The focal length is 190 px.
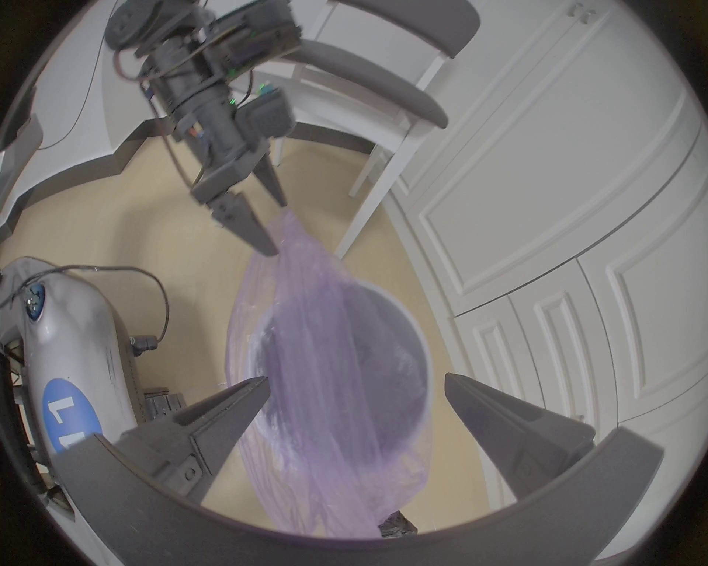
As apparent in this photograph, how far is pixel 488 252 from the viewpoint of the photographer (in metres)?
0.428

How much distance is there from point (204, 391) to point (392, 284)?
1.858ft

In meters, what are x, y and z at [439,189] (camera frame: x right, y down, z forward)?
(0.265, -0.291, 0.529)

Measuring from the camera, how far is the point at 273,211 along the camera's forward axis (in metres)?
0.540

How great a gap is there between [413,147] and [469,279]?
0.389 m

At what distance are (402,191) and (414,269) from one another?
11.69 inches

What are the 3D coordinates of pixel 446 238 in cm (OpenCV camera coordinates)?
(27.7, -13.7, 53.7)

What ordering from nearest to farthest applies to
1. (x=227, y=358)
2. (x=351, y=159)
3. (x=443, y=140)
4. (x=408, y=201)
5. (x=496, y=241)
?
1. (x=227, y=358)
2. (x=496, y=241)
3. (x=443, y=140)
4. (x=408, y=201)
5. (x=351, y=159)

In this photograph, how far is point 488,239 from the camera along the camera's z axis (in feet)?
1.386

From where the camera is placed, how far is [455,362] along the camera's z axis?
54.3cm

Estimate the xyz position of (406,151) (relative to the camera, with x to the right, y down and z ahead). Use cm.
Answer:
(7.8, -19.7, 24.6)

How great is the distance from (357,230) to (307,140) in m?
0.793

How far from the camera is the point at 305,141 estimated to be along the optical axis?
0.813m

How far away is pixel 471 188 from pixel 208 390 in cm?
77.6

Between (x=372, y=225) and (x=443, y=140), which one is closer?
(x=443, y=140)

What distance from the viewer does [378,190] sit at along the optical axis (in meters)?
0.310

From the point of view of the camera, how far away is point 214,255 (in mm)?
405

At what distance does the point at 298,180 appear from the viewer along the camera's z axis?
2.131ft

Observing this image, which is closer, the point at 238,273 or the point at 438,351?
the point at 238,273

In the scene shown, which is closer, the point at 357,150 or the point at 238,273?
the point at 238,273

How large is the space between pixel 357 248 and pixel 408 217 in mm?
231

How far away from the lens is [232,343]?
337 mm

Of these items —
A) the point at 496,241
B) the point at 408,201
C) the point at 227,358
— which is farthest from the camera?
the point at 408,201
